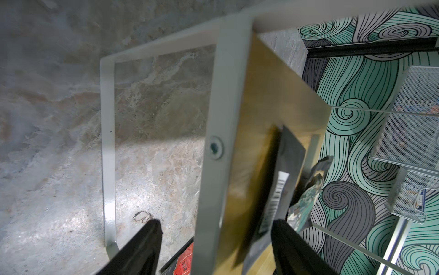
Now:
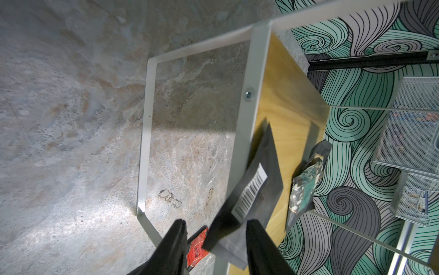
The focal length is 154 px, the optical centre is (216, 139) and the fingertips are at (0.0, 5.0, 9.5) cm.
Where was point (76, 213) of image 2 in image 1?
[15, 263]
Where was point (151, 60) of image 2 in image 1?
[104, 61]
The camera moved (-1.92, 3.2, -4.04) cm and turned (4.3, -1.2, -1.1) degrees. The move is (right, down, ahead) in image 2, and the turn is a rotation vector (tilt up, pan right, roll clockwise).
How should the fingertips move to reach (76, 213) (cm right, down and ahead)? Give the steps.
Same point in image 1: (15, 263)
Lens distortion: small
With the camera's turn undone = (15, 263) rotated by (-4.3, 1.2, 1.1) degrees = (8, 275)
Parallax in x = 8 - 76 = -68 px
Pixels from centre = 8 - 216 = -208 px
Depth = (focal length · move right - pixels from centre · move ahead) / parallax = (154 · (-1.92) - (-208) · (-4.04)) / (-68) = (-295.68 - 840.32) / (-68) = -1136 / (-68) = 16.7 cm
Right of the camera ≈ -15.3 cm
Down from the camera ≈ 7.4 cm
From the fingertips = (right, down, depth) - fingertips = (-15.3, 7.4, 16.7) - (0.0, 5.0, 9.5) = (-15.3, 2.4, 7.2) cm
Between the fingers? no
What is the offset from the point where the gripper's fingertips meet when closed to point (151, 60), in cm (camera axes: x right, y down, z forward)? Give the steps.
Same point in image 1: (104, 61)
Lens distortion: small
With the camera's turn undone = (104, 61) rotated by (-4.3, 1.2, 1.1) degrees = (114, 74)
Parallax in x = 114 - 151 = -37 px
Pixels from centre = 114 - 216 = -102 px
Depth = (focal length · move right - pixels from centre · move ahead) / parallax = (154 · (-1.92) - (-102) · (-4.04)) / (-37) = (-295.68 - 412.08) / (-37) = -707.76 / (-37) = 19.1 cm
Right of the camera ≈ -8.2 cm
Down from the camera ≈ -9.2 cm
From the fingertips = (right, down, depth) - fingertips = (-8.2, -9.2, 19.1) - (0.0, 5.0, 9.5) = (-8.2, -14.2, 9.6) cm
Between the fingers? no
